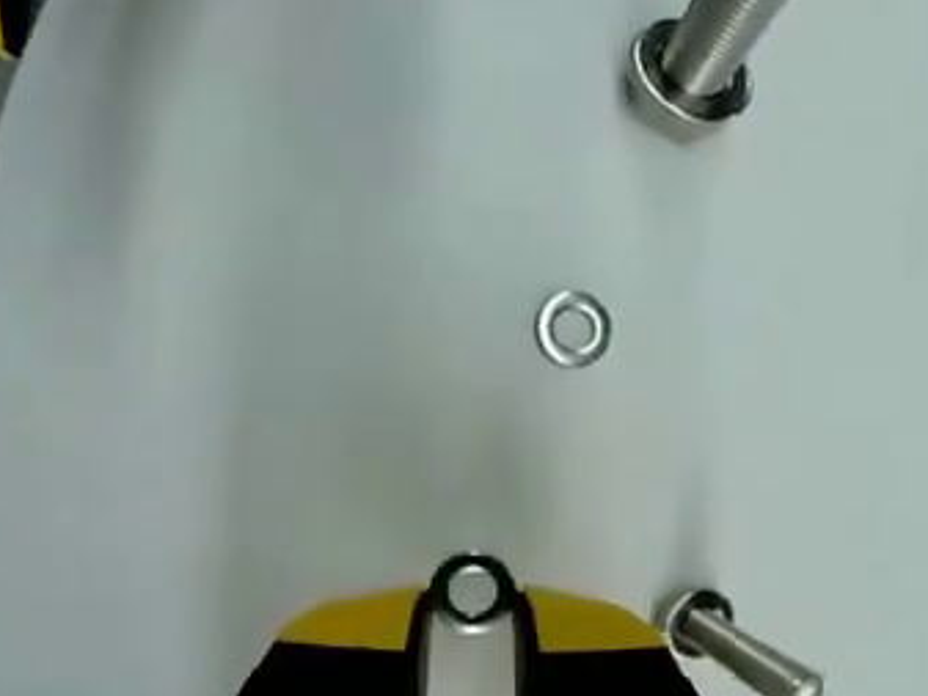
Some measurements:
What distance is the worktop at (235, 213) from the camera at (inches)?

6.0

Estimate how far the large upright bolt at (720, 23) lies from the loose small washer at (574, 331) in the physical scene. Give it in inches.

3.4

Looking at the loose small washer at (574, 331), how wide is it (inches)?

0.8

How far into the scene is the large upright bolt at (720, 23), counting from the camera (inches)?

4.4

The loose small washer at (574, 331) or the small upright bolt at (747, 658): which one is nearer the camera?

small upright bolt

